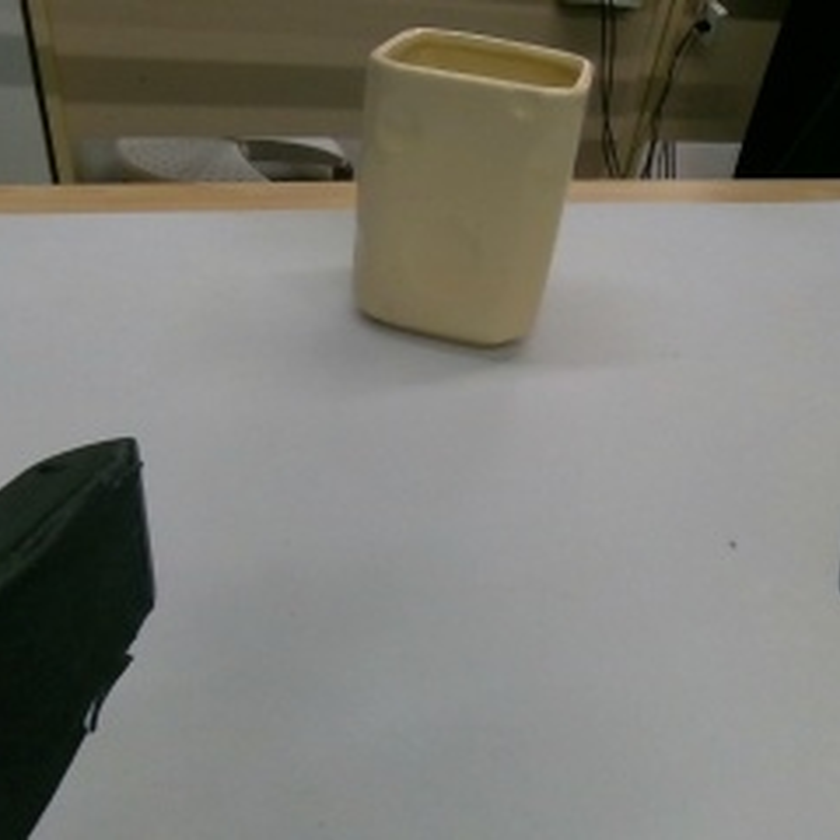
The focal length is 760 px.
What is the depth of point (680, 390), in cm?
32.6
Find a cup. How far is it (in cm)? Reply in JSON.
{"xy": [474, 99], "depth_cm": 26.5}
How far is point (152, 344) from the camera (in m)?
0.307
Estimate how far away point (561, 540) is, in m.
0.245
